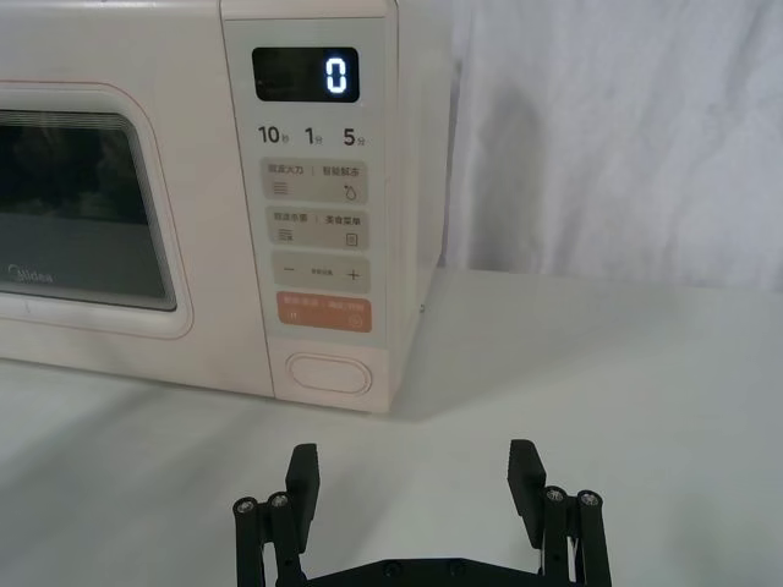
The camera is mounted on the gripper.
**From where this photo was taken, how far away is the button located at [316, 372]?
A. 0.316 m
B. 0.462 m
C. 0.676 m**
A. 0.316 m

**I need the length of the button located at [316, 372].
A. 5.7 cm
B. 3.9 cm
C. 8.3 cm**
A. 5.7 cm

